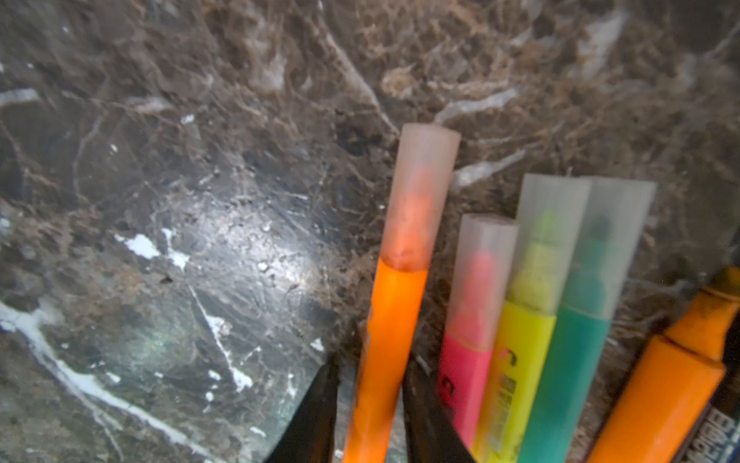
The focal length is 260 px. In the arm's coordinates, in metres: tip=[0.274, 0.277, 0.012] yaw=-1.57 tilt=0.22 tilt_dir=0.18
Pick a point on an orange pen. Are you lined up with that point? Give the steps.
Orange pen: pixel (420, 198)
Going straight down, the gripper lands at: (370, 378)
Offset right in the image ≈ 0.013 m
Offset up in the image ≈ 0.064 m
Image right, in the arm's axes = (cos(yaw), sin(yaw)) = (cos(-1.57), sin(-1.57)) = (0.001, -1.000)
Image up, in the arm's axes = (-sin(yaw), cos(yaw)) = (1.000, 0.001)
Move = offset right · image right + offset up · image up = 0.013 · (0.001, -1.000) + 0.064 · (1.000, 0.001) = (0.064, -0.013) m
New position = tip + move = (0.274, 0.277) + (0.064, -0.013) = (0.338, 0.264) m
Distance to move = √(0.064² + (-0.013)²) = 0.065 m
Lined up (within 0.02 m)? 0.065 ≥ 0.02, so no
